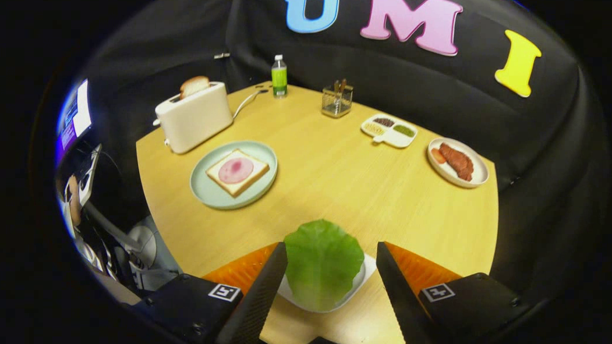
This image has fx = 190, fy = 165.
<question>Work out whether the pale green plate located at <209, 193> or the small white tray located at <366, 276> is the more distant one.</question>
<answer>pale green plate</answer>
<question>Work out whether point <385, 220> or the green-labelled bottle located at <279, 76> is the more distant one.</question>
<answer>green-labelled bottle located at <279, 76></answer>
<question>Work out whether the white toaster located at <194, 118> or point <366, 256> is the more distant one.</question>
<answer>white toaster located at <194, 118></answer>
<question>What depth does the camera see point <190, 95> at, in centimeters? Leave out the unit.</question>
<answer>41.6</answer>
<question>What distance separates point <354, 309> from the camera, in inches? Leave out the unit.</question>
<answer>7.4</answer>
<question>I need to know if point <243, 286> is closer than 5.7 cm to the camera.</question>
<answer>no</answer>
